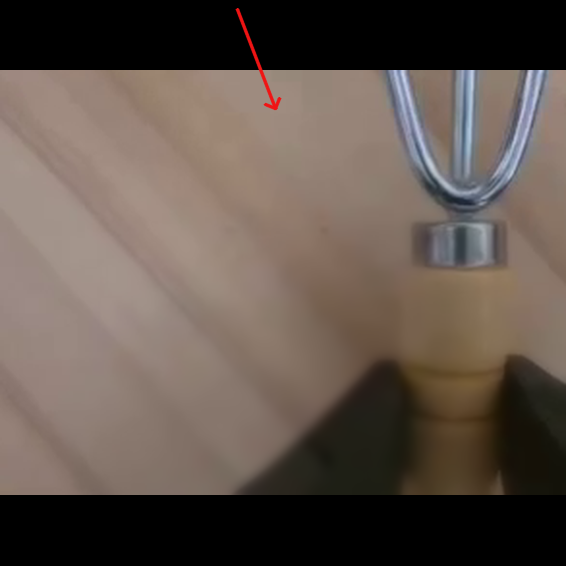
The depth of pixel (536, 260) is 110 mm.
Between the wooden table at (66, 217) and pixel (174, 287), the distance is 24 mm.
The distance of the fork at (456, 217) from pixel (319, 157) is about 30 mm.
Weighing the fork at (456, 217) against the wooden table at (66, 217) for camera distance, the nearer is the fork.
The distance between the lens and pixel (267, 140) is 117 mm.
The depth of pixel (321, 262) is 117 mm.
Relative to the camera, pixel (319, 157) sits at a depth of 116 mm.
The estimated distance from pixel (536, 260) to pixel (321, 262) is 40 mm.
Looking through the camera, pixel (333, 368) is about 118 mm away.
